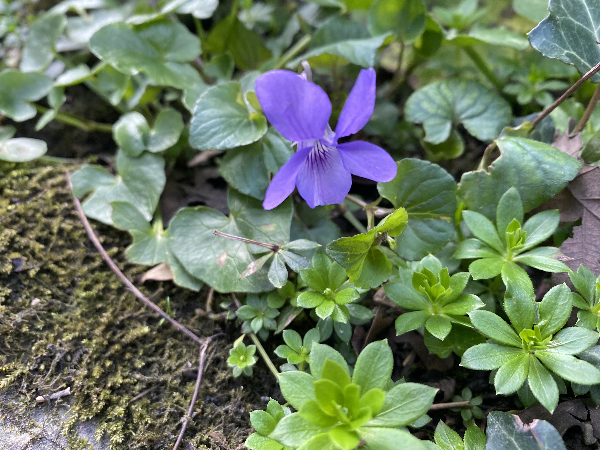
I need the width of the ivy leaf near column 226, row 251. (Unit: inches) 1.0 inches
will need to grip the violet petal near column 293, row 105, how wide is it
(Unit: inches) 0.4 inches
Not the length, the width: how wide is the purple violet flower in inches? 1.0 inches
